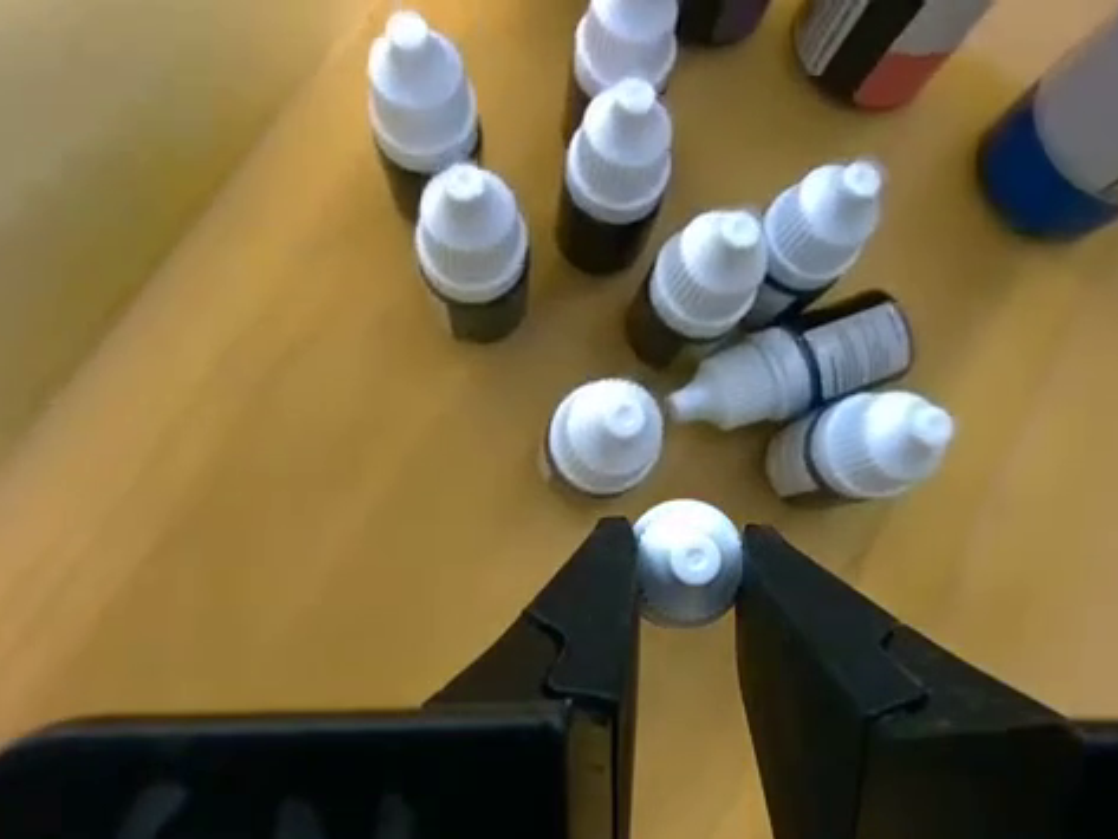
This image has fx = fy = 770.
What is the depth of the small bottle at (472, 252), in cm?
11.8
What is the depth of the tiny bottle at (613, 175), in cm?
13.0
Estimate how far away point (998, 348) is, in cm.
17.1
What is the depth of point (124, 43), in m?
0.145
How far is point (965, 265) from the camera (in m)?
0.173
